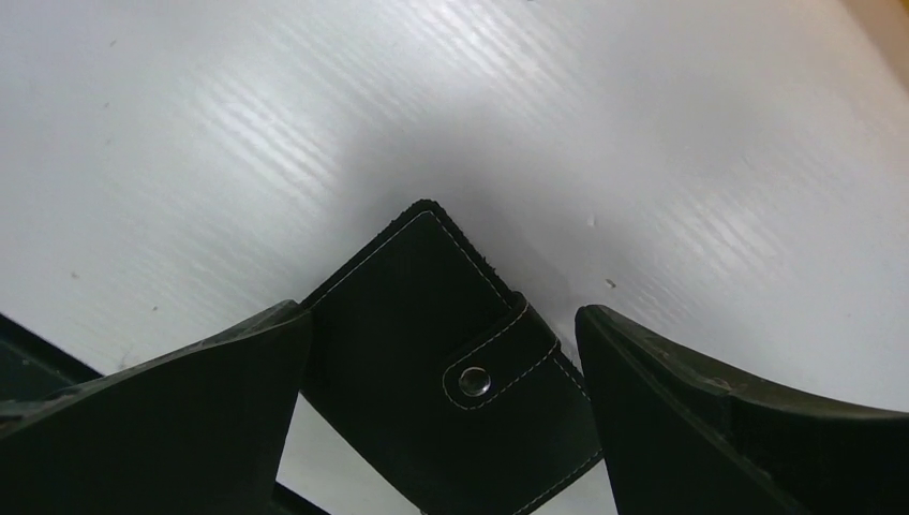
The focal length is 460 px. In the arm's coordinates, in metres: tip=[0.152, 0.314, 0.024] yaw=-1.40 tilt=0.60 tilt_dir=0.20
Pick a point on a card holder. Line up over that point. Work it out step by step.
Card holder: pixel (443, 383)
Spot straight below the gripper: (443, 312)
Error right in the picture: about 0.000 m
Error up in the picture: about -0.021 m
Picture right, in the arm's axes = (cos(yaw), sin(yaw)) = (cos(-1.40), sin(-1.40)) = (0.170, -0.985)
Picture up, in the arm's axes = (-sin(yaw), cos(yaw)) = (0.985, 0.170)
Move = error right * picture right + error up * picture up = 0.000 * (0.170, -0.985) + (-0.021) * (0.985, 0.170) = (-0.021, -0.004) m
Goal = tip + move = (0.152, 0.314) + (-0.021, -0.004) = (0.131, 0.310) m
Length of the move = sqrt((-0.021)^2 + (-0.004)^2) = 0.021 m
Lined up to begin with (within 0.02 m)? 0.021 >= 0.02, so no
